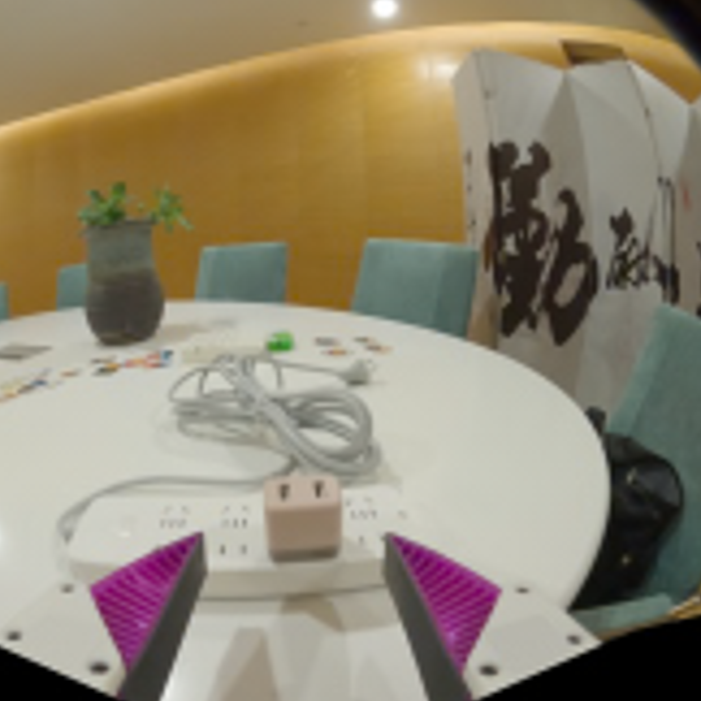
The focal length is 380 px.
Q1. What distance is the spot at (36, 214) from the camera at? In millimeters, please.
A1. 2385

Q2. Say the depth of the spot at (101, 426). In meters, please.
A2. 0.382

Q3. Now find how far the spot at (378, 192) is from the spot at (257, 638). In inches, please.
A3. 104.8

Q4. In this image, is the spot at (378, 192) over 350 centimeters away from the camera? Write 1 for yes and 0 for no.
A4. 0

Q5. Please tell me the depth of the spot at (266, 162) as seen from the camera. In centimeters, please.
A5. 266.1

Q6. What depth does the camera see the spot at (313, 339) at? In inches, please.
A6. 31.0

